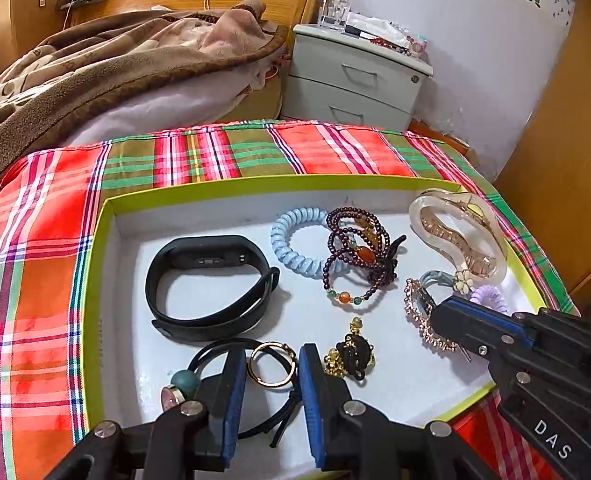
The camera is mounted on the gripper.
depth separation pixel (246,414) to pixel (491,407)	2.2cm
depth separation pixel (314,384) to pixel (55,238)	5.4cm
depth separation pixel (387,432) to pixel (489,329)	4.8cm
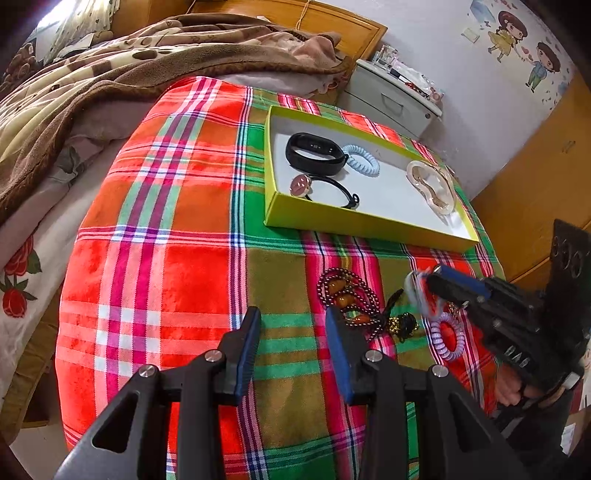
depth separation pixel (390,282) to pixel (179,102)	4.2cm
depth separation pixel (144,374) to pixel (290,91)	44.2cm
depth separation pixel (109,293) to pixel (166,132)	7.7cm
